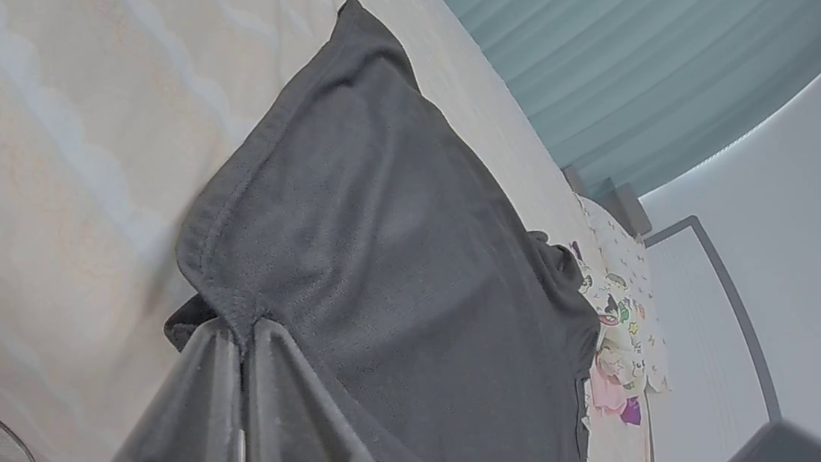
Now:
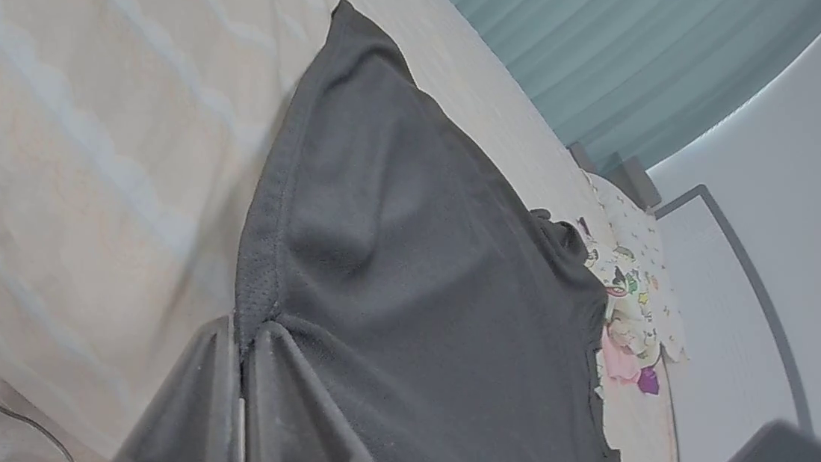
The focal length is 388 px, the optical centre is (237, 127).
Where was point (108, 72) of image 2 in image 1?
[86, 49]
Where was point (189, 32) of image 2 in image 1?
[183, 14]
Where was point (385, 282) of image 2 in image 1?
[382, 306]
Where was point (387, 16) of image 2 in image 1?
[394, 20]
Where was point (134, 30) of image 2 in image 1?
[122, 6]
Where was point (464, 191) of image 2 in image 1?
[465, 209]
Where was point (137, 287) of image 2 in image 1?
[99, 299]
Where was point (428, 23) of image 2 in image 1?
[432, 33]
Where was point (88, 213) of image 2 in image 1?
[47, 208]
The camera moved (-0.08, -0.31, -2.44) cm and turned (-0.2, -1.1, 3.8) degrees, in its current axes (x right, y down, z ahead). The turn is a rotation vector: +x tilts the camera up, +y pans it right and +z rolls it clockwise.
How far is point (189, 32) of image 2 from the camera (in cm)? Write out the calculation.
Same point in image 1: (183, 14)
Lens distortion: small
Without the rotation = (183, 14) rotated by (0.2, 1.1, -3.8) degrees = (183, 16)
Shift in y = 16 - 32 = -16 px
Pixels from centre = 16 - 127 = -111 px
Depth = (focal length · move down - pixels from centre · move ahead) / shift = (388 · (-0.31) - (-111) · (-2.44)) / (-16) = (-120.28 - 270.84) / (-16) = -391.12 / (-16) = 24.4 cm
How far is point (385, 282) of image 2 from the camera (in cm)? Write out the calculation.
Same point in image 1: (382, 306)
Lens distortion: too large to triangulate
Depth ≈ 20.4 cm
